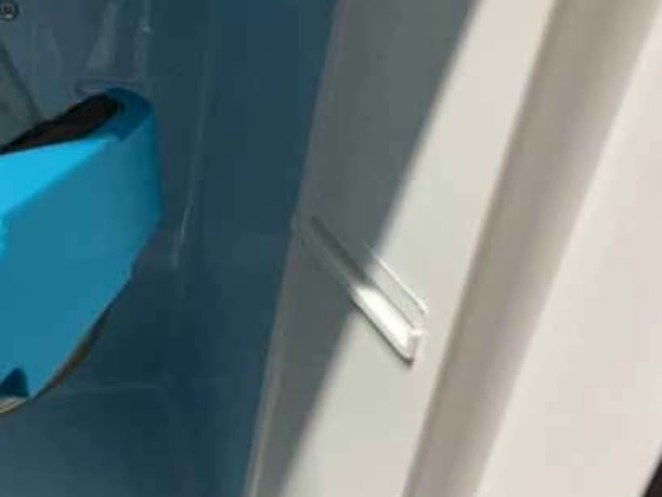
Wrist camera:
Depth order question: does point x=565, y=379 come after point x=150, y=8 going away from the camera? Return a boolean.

False

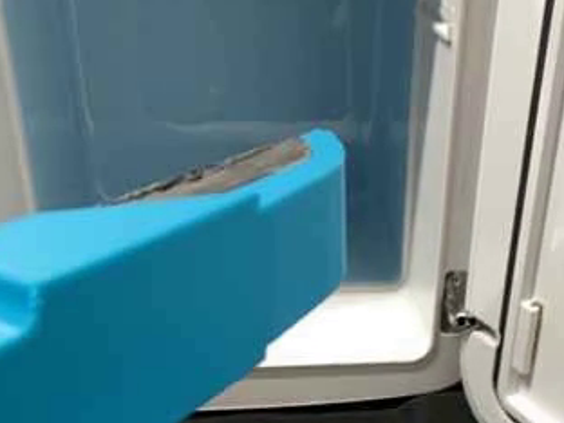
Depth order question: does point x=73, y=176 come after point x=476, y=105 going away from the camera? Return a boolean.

True

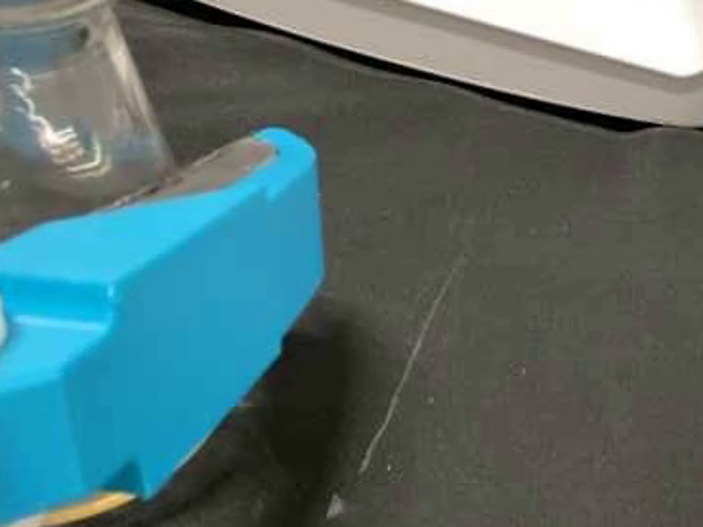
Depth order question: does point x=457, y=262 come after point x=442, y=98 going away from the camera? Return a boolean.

False

